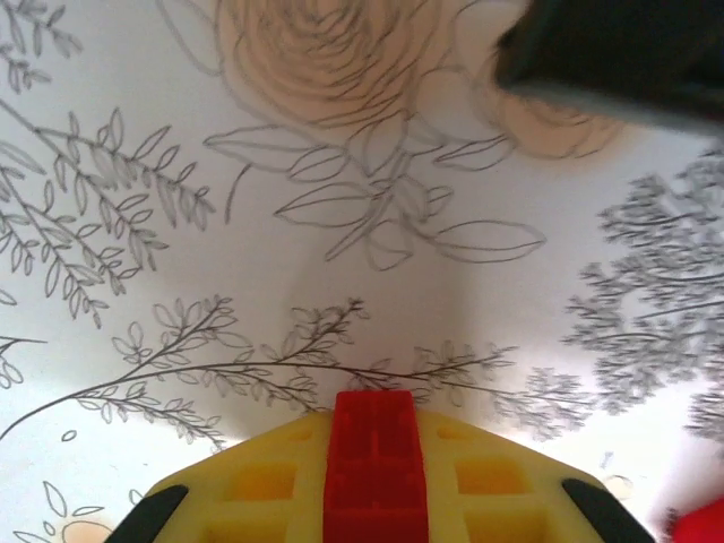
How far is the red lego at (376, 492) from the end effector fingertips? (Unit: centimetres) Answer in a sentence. Measured at the fingertips, my distance to the red lego at (376, 492) is 3.1 centimetres.
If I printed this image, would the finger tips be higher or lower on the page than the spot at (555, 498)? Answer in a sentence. The finger tips are higher in the image.
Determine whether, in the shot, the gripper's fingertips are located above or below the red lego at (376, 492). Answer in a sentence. The gripper's fingertips appear above the red lego at (376, 492) in the shot.
